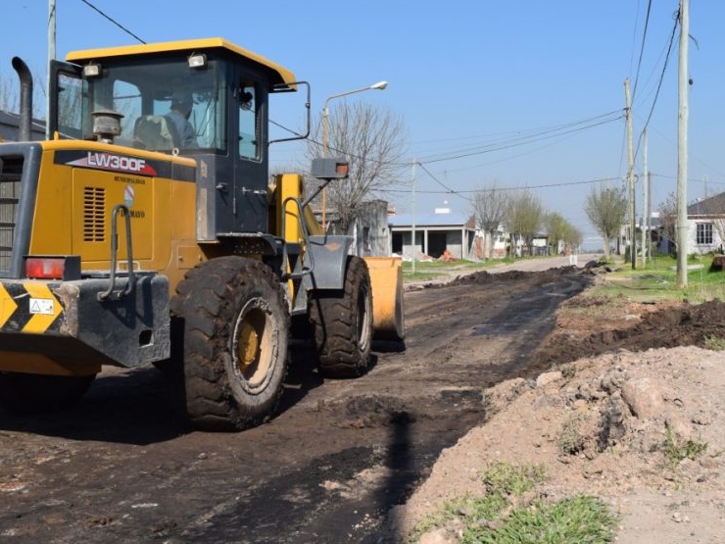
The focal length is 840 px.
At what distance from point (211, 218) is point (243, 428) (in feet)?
5.99

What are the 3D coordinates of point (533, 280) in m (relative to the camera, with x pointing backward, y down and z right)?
(-29.80, 0.32, 6.16)

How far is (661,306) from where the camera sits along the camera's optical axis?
16.7m

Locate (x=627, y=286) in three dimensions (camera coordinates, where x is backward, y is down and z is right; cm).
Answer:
(-2350, 42, 758)

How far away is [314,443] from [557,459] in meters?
1.99

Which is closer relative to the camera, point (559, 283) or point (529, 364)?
point (529, 364)

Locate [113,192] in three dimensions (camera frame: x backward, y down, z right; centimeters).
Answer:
(-626, -59, -183)

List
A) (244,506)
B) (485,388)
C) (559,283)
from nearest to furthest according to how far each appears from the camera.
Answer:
1. (244,506)
2. (485,388)
3. (559,283)

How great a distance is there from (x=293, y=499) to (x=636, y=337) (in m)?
6.63

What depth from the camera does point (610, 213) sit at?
6920cm

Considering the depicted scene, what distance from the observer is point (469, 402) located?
7951mm

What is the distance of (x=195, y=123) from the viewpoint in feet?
24.0

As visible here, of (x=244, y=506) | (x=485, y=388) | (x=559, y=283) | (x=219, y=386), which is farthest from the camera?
(x=559, y=283)

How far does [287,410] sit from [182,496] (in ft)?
8.27

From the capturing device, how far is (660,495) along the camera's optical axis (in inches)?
169

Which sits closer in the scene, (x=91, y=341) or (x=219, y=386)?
(x=91, y=341)

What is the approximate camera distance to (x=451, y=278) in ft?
115

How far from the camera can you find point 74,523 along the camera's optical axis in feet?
15.4

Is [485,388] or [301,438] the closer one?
[301,438]

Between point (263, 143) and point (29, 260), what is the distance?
2969 mm

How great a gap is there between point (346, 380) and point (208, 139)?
3200 millimetres

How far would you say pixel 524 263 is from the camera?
220ft

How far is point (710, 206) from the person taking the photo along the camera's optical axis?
176ft
